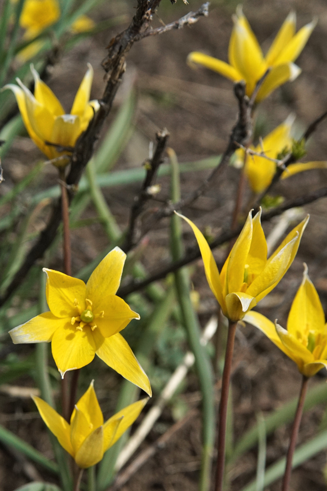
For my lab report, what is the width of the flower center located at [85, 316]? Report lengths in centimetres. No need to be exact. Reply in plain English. Around 1 centimeter, I'd say.
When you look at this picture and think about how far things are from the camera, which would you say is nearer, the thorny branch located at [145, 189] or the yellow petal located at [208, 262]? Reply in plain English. The yellow petal.
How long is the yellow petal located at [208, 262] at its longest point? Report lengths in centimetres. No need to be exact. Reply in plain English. Around 4 centimeters, longest side.
